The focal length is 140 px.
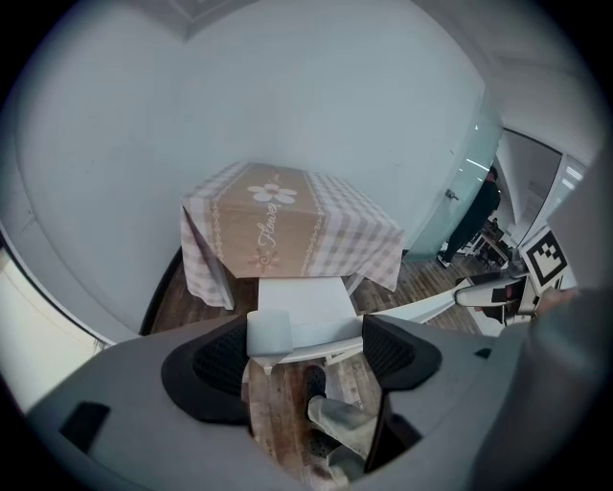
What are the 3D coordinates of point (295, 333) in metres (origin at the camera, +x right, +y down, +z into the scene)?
(-0.009, 0.062, 0.094)

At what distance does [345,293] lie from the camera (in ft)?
2.063

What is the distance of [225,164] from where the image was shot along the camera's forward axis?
804 mm

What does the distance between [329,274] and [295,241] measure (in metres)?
0.247

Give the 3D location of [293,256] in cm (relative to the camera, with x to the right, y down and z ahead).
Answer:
(-5.5, 3.8, 51.9)

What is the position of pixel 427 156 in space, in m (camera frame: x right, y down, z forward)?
(1.080, -0.812, 0.969)

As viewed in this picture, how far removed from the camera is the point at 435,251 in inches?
71.02

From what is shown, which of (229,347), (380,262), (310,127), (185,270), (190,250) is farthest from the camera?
(310,127)

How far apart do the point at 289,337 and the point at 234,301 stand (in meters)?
0.968

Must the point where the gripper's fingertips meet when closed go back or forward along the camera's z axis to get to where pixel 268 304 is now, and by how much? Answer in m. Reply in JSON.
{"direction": "forward", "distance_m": 0.386}

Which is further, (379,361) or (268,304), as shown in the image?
(268,304)

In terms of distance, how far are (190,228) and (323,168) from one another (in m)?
0.891

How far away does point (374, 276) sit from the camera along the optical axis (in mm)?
684

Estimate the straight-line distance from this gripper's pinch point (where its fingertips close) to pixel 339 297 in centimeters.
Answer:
54.4

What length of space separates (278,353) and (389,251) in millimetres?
641

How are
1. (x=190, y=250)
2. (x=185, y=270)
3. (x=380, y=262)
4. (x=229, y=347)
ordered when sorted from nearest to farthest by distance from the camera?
(x=229, y=347)
(x=190, y=250)
(x=185, y=270)
(x=380, y=262)

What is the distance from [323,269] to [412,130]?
1287 millimetres

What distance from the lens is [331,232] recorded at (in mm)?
479

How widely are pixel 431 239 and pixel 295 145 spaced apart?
6.321 feet

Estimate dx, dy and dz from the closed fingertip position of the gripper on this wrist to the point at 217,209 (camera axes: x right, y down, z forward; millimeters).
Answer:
(-266, -157, 256)

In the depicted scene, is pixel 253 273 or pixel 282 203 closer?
pixel 282 203

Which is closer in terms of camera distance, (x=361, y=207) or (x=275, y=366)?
(x=361, y=207)

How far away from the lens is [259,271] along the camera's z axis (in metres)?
0.532

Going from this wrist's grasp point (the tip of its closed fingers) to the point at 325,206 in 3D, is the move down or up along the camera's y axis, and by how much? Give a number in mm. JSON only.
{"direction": "up", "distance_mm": 188}

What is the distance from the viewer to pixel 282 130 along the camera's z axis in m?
0.749

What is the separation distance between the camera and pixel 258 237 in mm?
445

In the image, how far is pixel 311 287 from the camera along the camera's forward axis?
61.8cm
